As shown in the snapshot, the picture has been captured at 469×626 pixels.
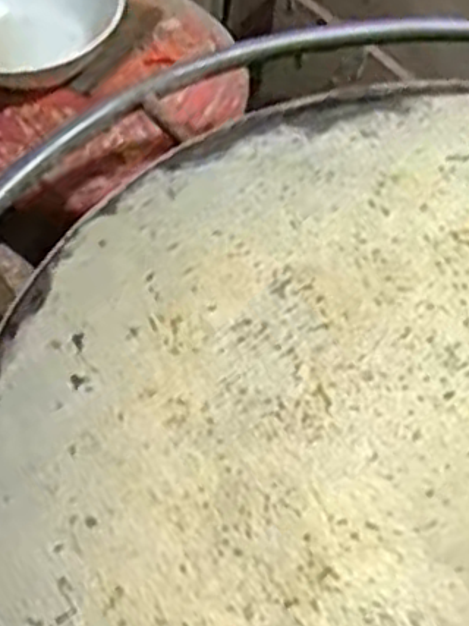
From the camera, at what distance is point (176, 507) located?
514 mm

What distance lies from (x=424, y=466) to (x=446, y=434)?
0.081 feet

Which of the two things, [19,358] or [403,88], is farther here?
[403,88]

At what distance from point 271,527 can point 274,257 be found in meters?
0.185

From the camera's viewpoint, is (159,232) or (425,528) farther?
(159,232)

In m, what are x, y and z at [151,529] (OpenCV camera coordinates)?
(-0.044, 0.115, 0.507)

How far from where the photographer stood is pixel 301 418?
546mm

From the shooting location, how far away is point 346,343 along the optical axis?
22.71 inches

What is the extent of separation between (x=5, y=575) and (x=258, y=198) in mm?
294

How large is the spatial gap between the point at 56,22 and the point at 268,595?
2.240 ft

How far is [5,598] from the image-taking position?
485 mm

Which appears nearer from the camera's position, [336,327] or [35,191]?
[336,327]

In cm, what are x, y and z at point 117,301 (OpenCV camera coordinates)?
(-7.2, -0.7, 59.2)

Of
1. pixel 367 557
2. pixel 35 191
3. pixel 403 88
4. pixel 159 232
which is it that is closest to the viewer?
pixel 367 557

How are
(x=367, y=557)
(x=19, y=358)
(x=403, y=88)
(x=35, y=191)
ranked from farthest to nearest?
(x=35, y=191)
(x=403, y=88)
(x=19, y=358)
(x=367, y=557)

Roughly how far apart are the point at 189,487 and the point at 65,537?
0.071 m

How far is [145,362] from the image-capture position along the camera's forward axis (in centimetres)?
56.7

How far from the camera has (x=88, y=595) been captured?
48.7 centimetres

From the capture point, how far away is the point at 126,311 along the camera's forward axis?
0.587 m

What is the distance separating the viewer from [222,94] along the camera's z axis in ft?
3.001

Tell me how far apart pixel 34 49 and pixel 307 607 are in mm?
687

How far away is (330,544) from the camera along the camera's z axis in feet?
1.648

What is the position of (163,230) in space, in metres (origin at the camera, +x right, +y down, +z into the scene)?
(-0.047, -0.055, 0.631)
